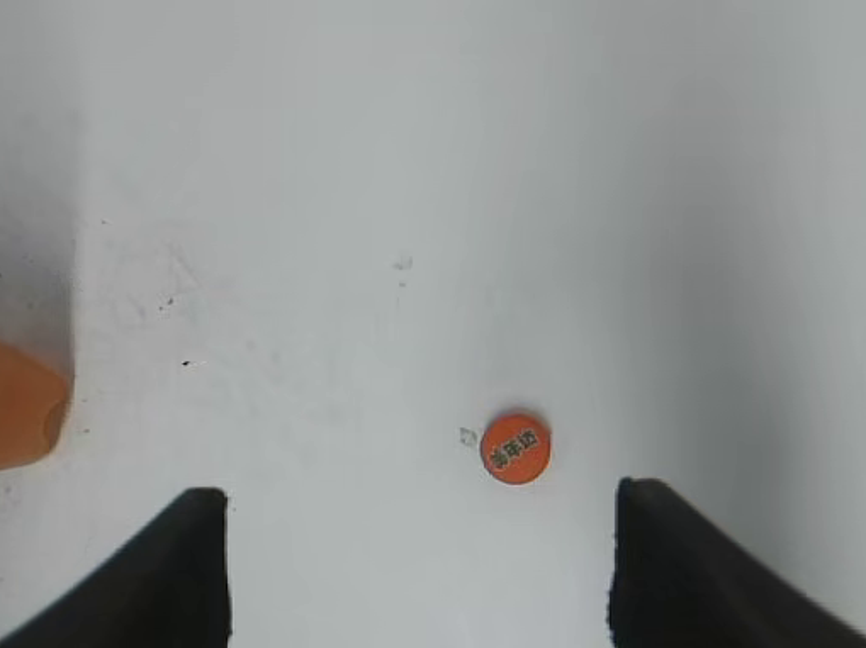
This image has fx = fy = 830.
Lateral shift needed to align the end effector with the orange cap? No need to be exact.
41 millimeters to the right
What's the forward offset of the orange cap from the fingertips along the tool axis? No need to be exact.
196 millimeters
